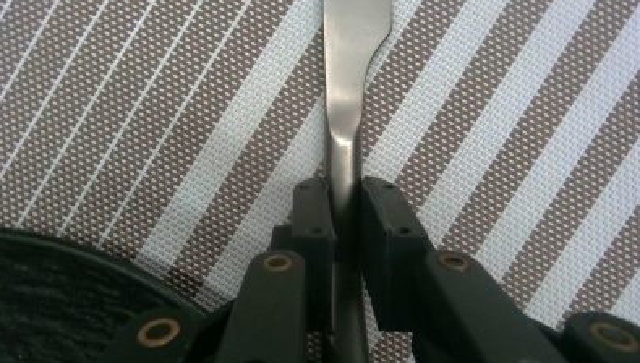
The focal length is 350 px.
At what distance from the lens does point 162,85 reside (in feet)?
0.358

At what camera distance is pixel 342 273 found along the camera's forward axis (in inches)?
3.67

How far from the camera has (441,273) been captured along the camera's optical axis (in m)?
0.068

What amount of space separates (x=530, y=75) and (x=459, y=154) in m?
0.034

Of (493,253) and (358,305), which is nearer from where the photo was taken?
(358,305)

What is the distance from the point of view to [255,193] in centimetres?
11.1

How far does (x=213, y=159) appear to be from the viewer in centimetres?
11.0

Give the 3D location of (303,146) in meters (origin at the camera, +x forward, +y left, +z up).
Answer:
(0.109, 0.005, 0.011)

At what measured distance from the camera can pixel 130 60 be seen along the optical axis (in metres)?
0.109

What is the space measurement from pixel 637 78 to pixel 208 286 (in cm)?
15.2

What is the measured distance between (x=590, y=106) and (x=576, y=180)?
0.024 m

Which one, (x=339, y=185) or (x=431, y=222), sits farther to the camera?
(x=431, y=222)

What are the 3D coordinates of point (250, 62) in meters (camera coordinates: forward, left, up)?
(0.110, 0.022, 0.037)

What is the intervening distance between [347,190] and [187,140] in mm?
55

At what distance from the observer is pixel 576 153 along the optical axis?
0.115 m

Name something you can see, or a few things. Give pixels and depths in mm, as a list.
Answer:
- metal utensil [349, 89]: 89 mm
- striped placemat [130, 114]: 109 mm

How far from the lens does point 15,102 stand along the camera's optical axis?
0.356ft

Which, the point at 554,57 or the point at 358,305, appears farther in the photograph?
the point at 554,57
